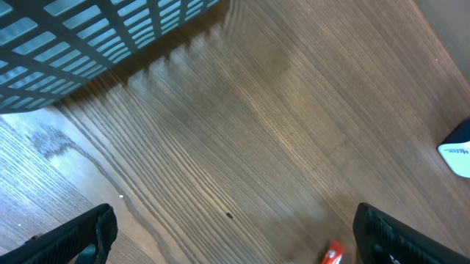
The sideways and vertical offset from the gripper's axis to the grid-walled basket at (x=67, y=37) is 127 millimeters to the left and 58 millimeters up.
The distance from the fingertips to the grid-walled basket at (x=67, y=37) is 186 millimeters.
